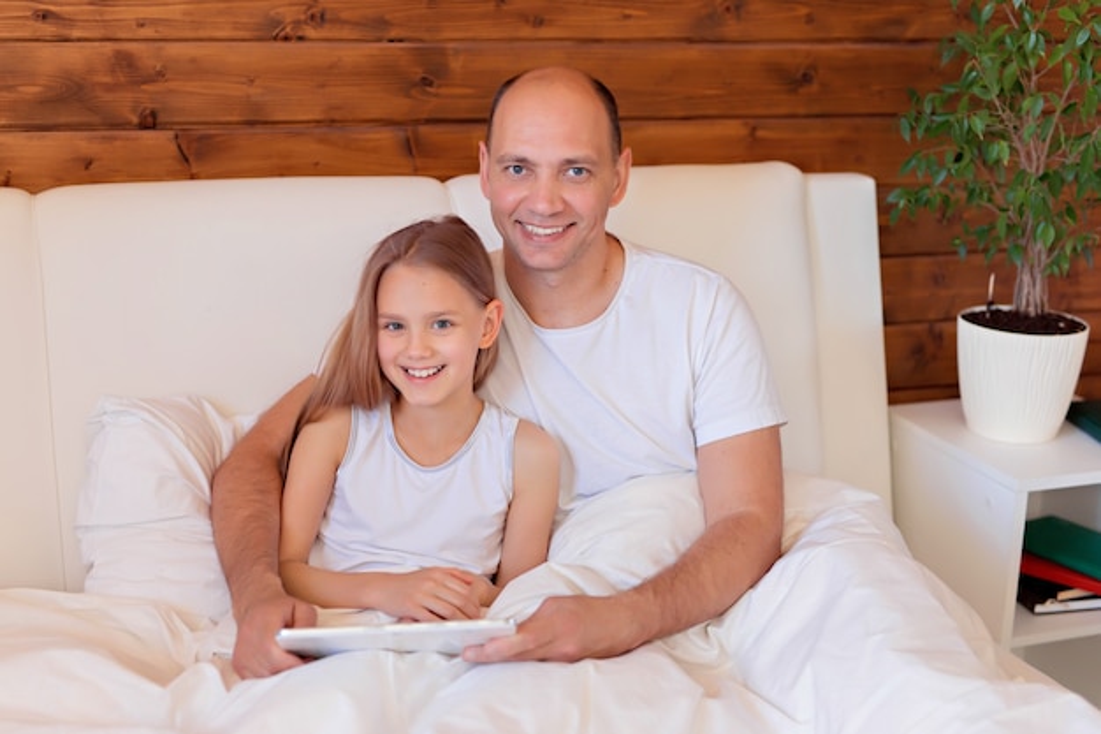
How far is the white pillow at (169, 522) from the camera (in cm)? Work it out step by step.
Edges: (194, 397), (196, 613)
True size ≈ 29.5 cm
Size in pixels = √((196 - 194)² + (613 - 397)²) = 216 px
Focal length ≈ 1270 px
Distance from the camera = focal length · true size / size in pixels = 1270 · 29.5 / 216 = 173.4 cm
